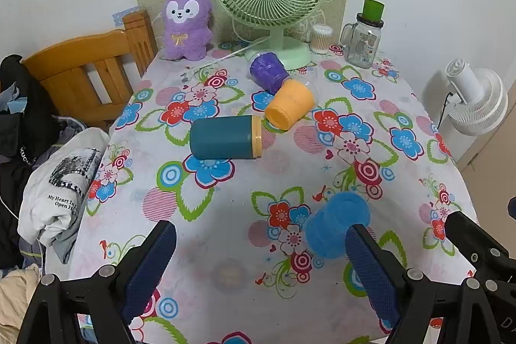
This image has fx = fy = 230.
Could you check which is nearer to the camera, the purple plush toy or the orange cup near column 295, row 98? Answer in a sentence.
Comparing the purple plush toy and the orange cup near column 295, row 98, the smaller distance from the camera belongs to the orange cup.
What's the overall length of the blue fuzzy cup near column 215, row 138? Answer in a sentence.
The real-world length of the blue fuzzy cup near column 215, row 138 comes to approximately 10.9 cm.
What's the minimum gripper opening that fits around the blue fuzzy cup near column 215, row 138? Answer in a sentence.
A gripper closing on the blue fuzzy cup near column 215, row 138 needs an opening of about 6.4 cm.
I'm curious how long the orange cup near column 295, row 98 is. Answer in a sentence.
In real life, the orange cup near column 295, row 98 is about 10.2 cm long.
